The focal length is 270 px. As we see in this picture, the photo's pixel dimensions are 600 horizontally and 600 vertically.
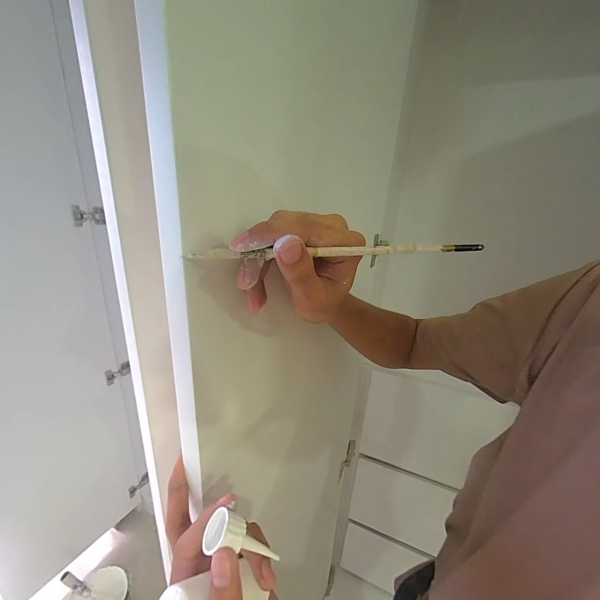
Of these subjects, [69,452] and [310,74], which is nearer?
[310,74]

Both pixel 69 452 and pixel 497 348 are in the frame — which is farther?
pixel 69 452

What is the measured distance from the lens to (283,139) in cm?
39.3

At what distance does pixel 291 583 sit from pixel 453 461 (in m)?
0.744

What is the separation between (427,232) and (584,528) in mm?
1088

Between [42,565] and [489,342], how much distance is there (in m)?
1.526

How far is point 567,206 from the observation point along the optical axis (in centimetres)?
93.7

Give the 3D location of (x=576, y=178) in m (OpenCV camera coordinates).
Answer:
(0.887, -0.390, 0.857)

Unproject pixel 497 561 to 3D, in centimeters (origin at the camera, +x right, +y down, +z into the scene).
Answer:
(17.5, 23.1, 23.6)

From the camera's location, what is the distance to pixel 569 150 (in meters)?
0.790

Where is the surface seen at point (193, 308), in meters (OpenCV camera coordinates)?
(-0.066, 0.005, 0.166)

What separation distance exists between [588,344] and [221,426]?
0.291 metres

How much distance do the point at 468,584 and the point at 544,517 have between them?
0.392ft

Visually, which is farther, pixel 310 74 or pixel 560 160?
pixel 560 160

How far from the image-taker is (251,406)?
0.249 m

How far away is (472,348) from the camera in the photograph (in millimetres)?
307

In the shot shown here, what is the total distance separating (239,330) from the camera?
209mm

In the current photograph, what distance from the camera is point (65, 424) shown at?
2.544 ft

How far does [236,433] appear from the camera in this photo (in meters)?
0.238

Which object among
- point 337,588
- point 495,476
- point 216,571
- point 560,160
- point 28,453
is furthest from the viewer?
point 337,588

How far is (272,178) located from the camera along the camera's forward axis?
1.546 ft

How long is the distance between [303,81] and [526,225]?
1.135 metres

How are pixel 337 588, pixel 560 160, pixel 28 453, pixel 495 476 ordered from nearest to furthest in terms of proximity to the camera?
pixel 495 476 → pixel 28 453 → pixel 560 160 → pixel 337 588
